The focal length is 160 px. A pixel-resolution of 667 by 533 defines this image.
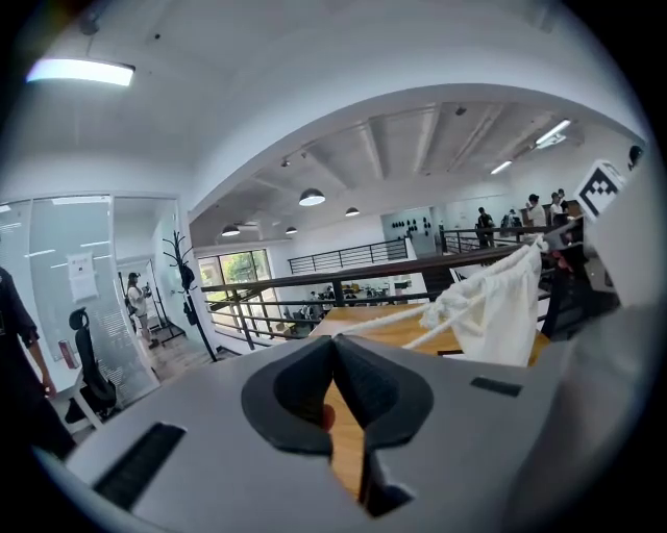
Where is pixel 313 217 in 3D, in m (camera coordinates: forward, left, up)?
(6.950, 0.766, 2.052)

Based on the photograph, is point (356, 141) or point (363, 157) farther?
point (363, 157)

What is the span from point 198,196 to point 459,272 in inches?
252.22

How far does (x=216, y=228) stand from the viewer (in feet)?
14.333

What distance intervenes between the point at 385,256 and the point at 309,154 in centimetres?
474.4

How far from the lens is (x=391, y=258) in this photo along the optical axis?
20.563 feet

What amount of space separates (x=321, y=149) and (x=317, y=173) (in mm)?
1027

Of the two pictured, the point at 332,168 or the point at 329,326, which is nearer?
the point at 329,326

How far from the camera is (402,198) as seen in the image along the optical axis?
5726 mm

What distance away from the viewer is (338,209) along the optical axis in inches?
259.27

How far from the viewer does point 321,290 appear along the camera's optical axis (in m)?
7.753

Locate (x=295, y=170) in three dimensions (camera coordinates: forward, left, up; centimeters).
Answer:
(382.9, 92.7, 247.6)

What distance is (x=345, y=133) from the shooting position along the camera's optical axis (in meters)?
2.828

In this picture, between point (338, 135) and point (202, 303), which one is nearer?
point (202, 303)

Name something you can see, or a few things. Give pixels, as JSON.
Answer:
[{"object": "bag", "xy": [495, 313]}]

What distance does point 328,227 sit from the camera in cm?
692.9

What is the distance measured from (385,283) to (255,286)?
6221mm

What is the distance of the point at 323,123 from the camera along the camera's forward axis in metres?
0.900
